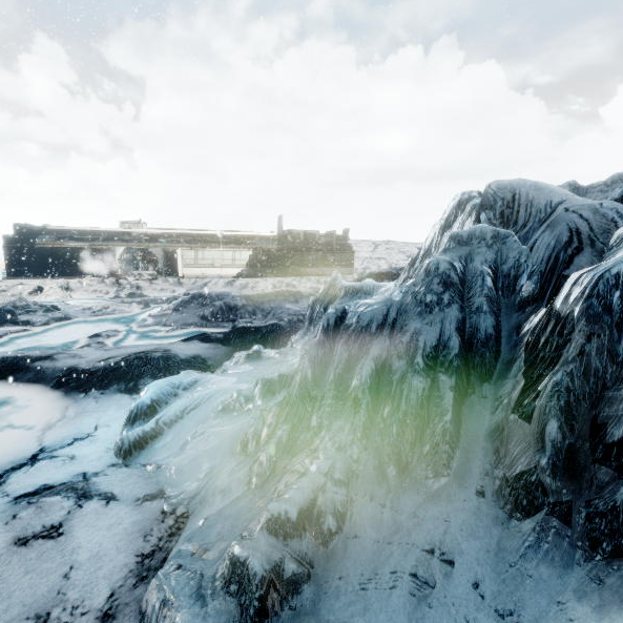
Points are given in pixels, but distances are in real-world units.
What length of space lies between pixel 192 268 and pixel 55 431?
27.5 meters

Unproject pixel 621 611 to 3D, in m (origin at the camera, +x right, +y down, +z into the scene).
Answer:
(1.90, 1.84, 2.02)

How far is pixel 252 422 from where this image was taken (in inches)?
220

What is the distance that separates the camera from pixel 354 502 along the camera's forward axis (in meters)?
3.27

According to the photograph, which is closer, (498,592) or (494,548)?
(498,592)

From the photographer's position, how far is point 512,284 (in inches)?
165

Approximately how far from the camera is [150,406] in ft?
24.7

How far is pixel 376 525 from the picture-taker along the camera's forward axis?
3115 millimetres

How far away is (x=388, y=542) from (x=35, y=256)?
3750 centimetres

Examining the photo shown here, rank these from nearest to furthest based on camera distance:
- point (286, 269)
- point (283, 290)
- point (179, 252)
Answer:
point (283, 290) < point (179, 252) < point (286, 269)

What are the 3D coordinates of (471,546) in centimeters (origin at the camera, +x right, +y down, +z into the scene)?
(131, 193, 272)

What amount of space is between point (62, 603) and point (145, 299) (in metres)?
22.3

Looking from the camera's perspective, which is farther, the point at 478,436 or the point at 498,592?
the point at 478,436

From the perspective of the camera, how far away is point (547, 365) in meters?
3.06

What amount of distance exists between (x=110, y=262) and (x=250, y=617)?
34.6 metres

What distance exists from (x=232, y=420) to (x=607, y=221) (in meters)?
6.30

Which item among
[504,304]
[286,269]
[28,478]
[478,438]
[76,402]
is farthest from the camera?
[286,269]

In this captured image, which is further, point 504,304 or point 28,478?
point 28,478

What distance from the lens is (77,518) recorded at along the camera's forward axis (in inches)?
185

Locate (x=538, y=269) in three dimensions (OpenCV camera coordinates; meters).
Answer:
(2.69, -0.49, 3.95)

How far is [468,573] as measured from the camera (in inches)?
102

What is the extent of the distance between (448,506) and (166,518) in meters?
3.82

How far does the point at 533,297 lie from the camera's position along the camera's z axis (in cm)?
387
